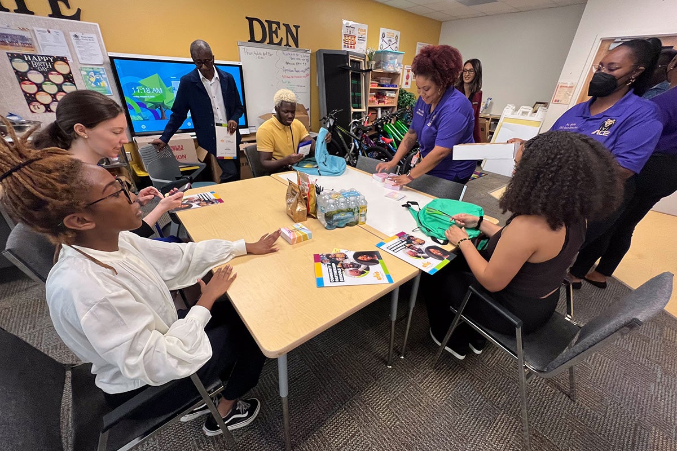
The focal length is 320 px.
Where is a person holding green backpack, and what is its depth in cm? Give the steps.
Pixel: (524, 238)
Opposite edges: (437, 344), (599, 143)
Apparent size = √((599 − 437)² + (344 − 143)²) = 258 px
Physical size ≈ 107.0 cm
Depth = focal length × physical size / apparent size = 320 × 107.0 / 258 = 132.7 cm
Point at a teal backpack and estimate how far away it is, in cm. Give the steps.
Pixel: (442, 217)
Opposite edges: (402, 206), (483, 215)
Apparent size = √((483 − 402)² + (215 − 206)²) = 81 px
Physical size ≈ 43.9 cm
Depth = focal length × physical size / apparent size = 320 × 43.9 / 81 = 173.4 cm
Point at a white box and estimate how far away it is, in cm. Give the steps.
Pixel: (485, 151)
Opposite edges: (453, 151), (517, 150)
Apparent size = √((517 − 453)² + (151 − 150)²) = 64 px
Physical size ≈ 36.3 cm
Depth = focal length × physical size / apparent size = 320 × 36.3 / 64 = 181.5 cm
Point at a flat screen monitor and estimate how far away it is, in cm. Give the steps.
Pixel: (159, 88)
Opposite edges: (118, 88), (243, 90)
Apparent size = √((243 − 118)² + (90 − 88)²) = 125 px
Physical size ≈ 133.4 cm
Depth = focal length × physical size / apparent size = 320 × 133.4 / 125 = 341.5 cm
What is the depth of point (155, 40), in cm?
337.9
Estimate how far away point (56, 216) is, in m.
0.950
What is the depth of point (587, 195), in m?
1.249
